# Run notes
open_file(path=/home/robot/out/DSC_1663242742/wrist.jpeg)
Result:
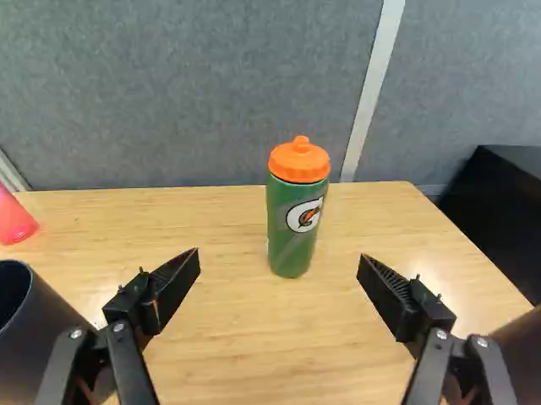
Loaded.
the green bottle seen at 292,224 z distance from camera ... 248 mm
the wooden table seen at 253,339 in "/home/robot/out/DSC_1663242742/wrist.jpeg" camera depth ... 264 mm
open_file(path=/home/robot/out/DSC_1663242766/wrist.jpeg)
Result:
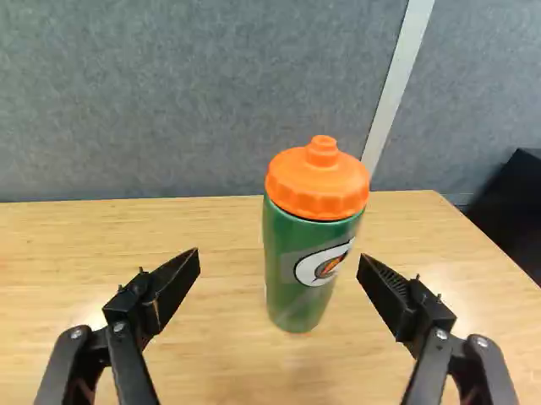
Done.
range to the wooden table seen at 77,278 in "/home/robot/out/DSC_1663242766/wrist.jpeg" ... 281 mm
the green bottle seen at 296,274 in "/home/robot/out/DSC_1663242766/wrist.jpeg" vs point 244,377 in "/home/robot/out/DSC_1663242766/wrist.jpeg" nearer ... the green bottle seen at 296,274 in "/home/robot/out/DSC_1663242766/wrist.jpeg"
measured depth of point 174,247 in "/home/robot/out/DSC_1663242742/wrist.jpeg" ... 372 mm
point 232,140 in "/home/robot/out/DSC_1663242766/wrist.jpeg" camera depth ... 391 mm
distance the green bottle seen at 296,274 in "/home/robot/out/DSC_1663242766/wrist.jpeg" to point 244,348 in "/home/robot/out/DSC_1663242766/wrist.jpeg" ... 142 mm
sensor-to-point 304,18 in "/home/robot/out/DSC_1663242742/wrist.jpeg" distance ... 354 mm
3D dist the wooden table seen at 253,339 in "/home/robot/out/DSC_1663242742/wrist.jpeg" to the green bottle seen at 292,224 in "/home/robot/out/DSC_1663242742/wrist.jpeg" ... 163 mm
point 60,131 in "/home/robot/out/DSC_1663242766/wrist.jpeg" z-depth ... 348 mm
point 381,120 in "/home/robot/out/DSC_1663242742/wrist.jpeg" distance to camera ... 489 mm
